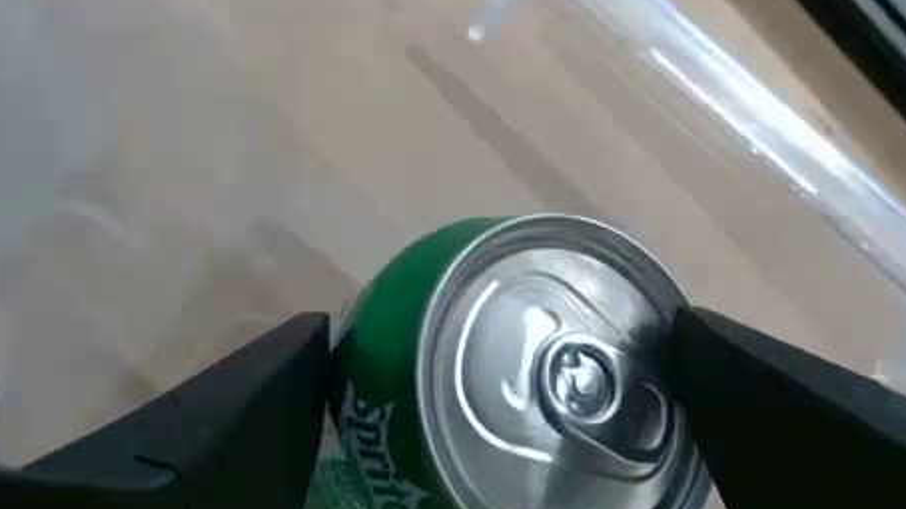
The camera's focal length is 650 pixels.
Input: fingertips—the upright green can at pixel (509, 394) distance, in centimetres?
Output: 1.7 centimeters
